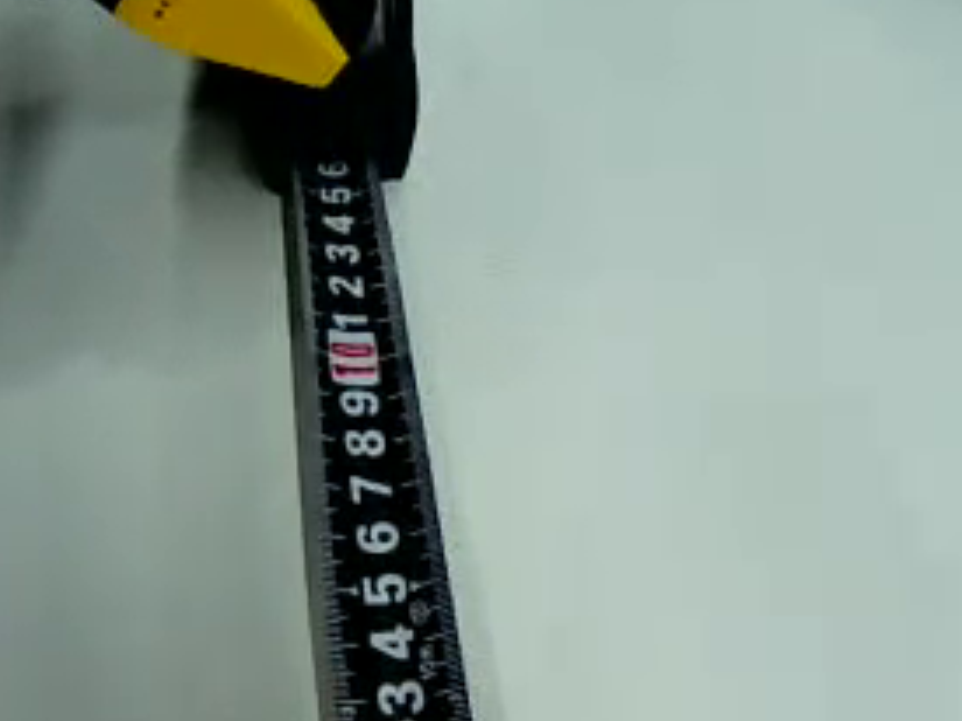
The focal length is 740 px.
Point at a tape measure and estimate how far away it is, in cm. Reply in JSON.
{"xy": [386, 631], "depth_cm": 12.6}
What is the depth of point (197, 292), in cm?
17.6
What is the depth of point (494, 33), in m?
0.22
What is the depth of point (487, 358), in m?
0.16
